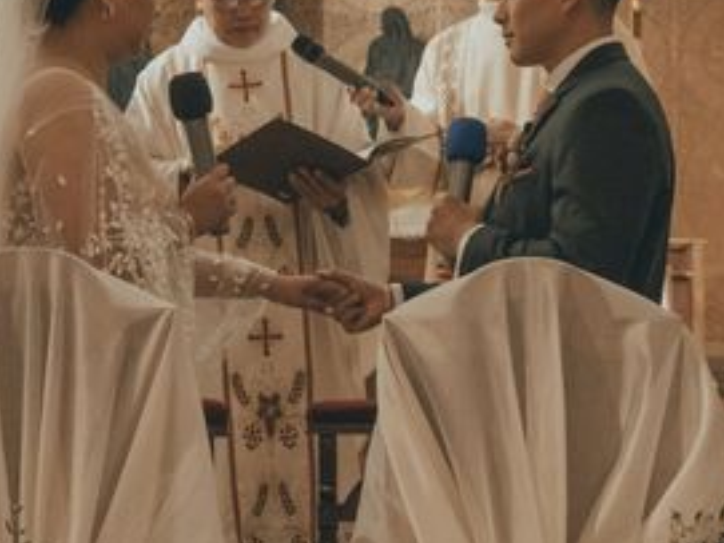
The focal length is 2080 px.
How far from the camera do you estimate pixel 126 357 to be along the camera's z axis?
10.3 ft

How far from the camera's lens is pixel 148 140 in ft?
17.1

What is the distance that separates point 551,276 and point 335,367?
2.14 m

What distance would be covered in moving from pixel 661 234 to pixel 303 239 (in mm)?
1646

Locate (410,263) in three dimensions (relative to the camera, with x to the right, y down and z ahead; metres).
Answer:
(0.15, -0.03, 6.53)

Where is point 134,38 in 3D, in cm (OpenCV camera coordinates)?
(-40, -41, 366)

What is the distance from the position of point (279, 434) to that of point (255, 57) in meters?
0.99

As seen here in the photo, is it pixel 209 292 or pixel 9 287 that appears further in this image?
pixel 209 292

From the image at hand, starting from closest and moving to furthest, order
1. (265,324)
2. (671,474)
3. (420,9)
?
(671,474)
(265,324)
(420,9)

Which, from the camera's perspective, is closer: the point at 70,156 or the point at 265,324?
the point at 70,156

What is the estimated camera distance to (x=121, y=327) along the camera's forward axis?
3128 mm

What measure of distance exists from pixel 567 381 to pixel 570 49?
2.40 ft

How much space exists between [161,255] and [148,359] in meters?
0.43

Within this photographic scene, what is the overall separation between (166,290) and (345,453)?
6.29 feet

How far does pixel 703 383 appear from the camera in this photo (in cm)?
305

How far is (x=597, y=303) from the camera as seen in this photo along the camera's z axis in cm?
309

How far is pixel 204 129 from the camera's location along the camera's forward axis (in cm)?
419

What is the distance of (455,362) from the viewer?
3.11 meters

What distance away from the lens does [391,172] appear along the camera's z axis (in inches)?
211

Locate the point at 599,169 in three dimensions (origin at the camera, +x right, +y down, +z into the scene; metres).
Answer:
(0.38, -0.16, 3.36)

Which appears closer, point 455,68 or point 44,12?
point 44,12

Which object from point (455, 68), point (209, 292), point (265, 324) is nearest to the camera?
point (209, 292)

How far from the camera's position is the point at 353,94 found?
201 inches
